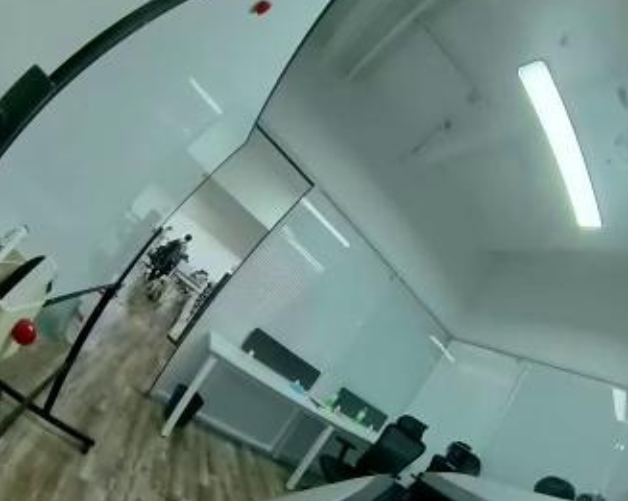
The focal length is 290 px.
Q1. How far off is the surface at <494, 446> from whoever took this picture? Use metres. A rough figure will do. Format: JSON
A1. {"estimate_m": 1.89}

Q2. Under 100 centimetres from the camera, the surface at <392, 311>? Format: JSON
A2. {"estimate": false}

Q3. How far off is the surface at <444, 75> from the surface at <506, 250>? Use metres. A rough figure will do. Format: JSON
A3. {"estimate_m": 2.27}

